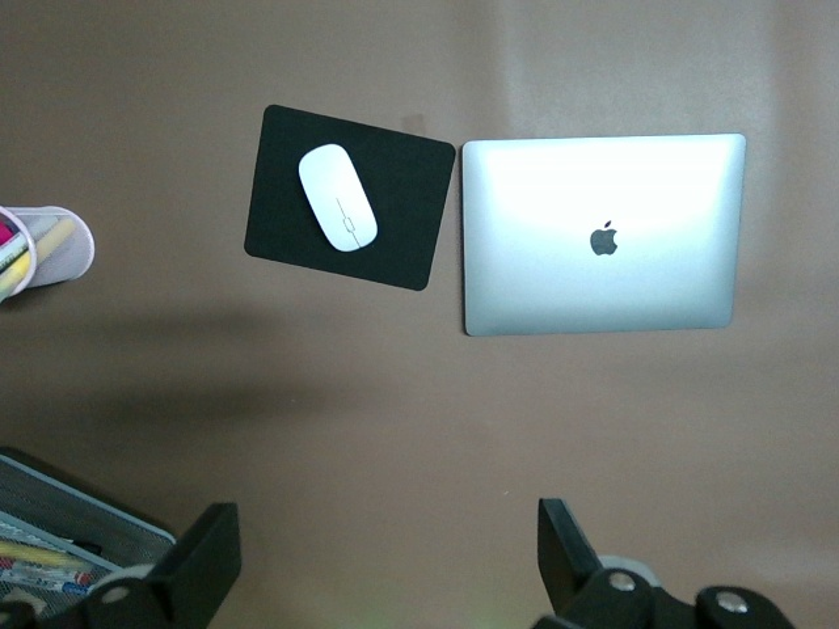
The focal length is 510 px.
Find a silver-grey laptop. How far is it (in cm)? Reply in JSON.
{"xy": [595, 235], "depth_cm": 55.0}
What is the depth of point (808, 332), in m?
0.580
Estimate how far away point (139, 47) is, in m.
0.518
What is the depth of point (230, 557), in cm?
14.3
